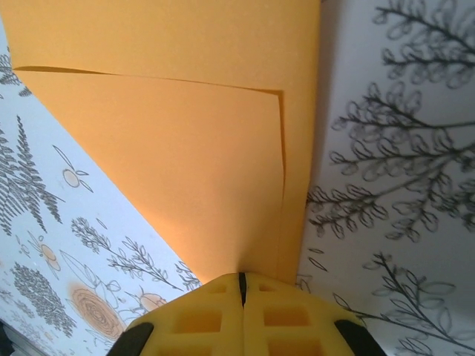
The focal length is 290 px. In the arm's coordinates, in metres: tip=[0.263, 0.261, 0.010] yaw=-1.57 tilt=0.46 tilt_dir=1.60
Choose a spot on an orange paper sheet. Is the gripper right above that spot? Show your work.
Orange paper sheet: at (249, 50)
Going straight down, the gripper lands at: (245, 284)
Offset right in the picture ≈ 0.004 m
Offset up in the picture ≈ 0.070 m
Picture right, in the arm's axes = (cos(yaw), sin(yaw)) = (cos(-1.57), sin(-1.57)) = (0.001, -1.000)
Picture up, in the arm's axes = (-sin(yaw), cos(yaw)) = (1.000, 0.001)
Move = offset right × picture right + offset up × picture up = 0.004 × (0.001, -1.000) + 0.070 × (1.000, 0.001) = (0.070, -0.004) m
Target = tip + move = (0.263, 0.261) + (0.070, -0.004) = (0.333, 0.257) m
Length of the move = √(0.070² + (-0.004)²) = 0.070 m
Lined up (within 0.02 m)? 0.070 ≥ 0.02, so no
